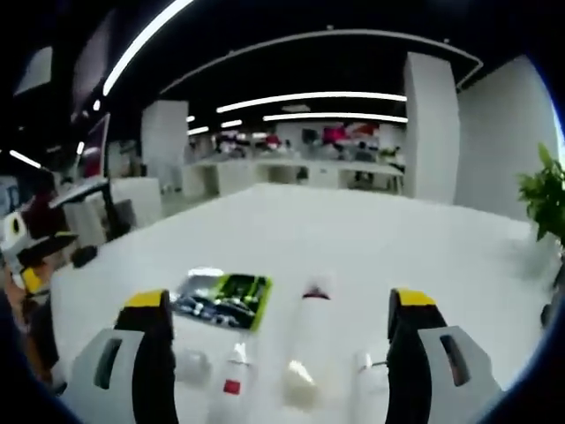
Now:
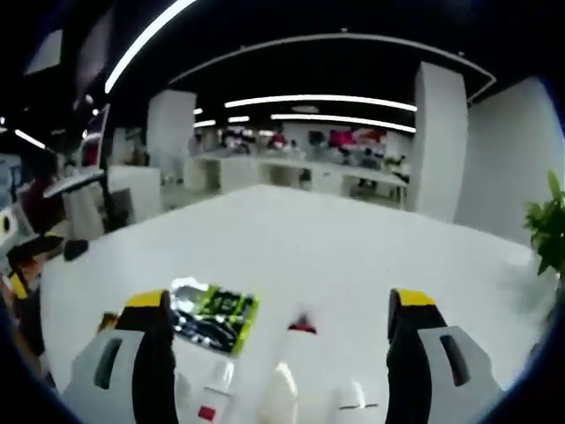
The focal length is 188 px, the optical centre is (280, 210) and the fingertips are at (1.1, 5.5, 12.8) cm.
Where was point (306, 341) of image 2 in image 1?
[320, 308]
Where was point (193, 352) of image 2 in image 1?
[213, 332]
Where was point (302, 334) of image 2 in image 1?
[316, 300]
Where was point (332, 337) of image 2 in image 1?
[343, 308]
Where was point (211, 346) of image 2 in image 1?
[230, 325]
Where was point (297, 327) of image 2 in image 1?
[310, 295]
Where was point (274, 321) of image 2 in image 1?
[288, 298]
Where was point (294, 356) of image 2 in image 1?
[310, 325]
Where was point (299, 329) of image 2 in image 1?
[313, 297]
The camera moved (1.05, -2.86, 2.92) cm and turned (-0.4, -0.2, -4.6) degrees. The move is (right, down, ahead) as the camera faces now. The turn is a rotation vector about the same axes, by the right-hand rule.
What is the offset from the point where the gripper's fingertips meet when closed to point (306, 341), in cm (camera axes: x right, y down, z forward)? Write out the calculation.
Match in image 1: (320, 308)
Lens distortion: too large to triangulate
Depth ≈ 18.2 cm
Right of the camera ≈ 3.0 cm
Down from the camera ≈ 15.5 cm
Offset = (right, down, depth) - fingertips = (3.0, 15.5, 18.2) - (1.1, 5.5, 12.8) = (1.9, 10.0, 5.4) cm
Between the fingers? no
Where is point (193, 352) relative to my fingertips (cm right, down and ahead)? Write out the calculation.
Match in image 1: (213, 332)
Lens distortion: too large to triangulate
Depth ≈ 16.9 cm
Right of the camera ≈ -11.1 cm
Down from the camera ≈ 18.0 cm
Offset = (right, down, depth) - fingertips = (-11.1, 18.0, 16.9) - (1.1, 5.5, 12.8) = (-12.2, 12.5, 4.1) cm
Between the fingers? no
